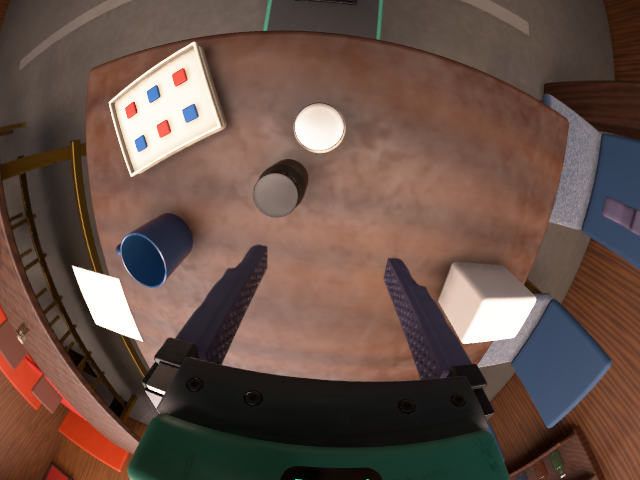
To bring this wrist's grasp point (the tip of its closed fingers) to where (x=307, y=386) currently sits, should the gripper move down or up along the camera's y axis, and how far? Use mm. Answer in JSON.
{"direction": "down", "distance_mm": 21}

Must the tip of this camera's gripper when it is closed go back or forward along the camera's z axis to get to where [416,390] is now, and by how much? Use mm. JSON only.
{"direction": "back", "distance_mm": 114}

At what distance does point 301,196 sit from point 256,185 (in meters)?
0.06

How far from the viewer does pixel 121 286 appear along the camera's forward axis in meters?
0.43

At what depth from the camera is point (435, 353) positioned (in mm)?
80

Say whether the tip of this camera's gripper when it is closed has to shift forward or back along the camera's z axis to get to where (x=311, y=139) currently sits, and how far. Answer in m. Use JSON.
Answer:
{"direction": "forward", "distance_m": 0.056}

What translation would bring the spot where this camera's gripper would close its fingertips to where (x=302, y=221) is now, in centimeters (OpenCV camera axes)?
(-3.1, -4.3, 20.1)

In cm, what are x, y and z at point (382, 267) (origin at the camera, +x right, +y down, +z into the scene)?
(10.3, 4.5, 39.9)

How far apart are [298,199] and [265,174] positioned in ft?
0.14

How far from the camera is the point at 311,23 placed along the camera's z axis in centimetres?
60.7

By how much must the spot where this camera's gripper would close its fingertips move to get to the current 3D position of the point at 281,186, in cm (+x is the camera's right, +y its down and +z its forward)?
(-4.3, -6.9, 7.5)

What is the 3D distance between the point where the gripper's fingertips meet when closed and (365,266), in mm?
242

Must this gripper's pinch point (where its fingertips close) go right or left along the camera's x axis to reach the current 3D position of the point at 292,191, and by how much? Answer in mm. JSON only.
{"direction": "left", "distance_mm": 32}

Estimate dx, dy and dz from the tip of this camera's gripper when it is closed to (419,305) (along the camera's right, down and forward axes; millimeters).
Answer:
(43, 16, -57)

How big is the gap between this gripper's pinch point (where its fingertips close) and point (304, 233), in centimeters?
21.2

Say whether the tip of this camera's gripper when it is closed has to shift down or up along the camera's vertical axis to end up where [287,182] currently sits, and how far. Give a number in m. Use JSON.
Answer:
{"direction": "up", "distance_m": 0.073}

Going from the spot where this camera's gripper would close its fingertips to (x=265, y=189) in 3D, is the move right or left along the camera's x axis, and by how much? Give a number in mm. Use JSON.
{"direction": "left", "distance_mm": 60}

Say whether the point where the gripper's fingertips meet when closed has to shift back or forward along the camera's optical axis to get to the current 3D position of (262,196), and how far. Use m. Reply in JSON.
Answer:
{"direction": "forward", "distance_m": 0.079}

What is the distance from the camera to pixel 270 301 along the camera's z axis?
1.410 ft

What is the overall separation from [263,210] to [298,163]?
0.10m
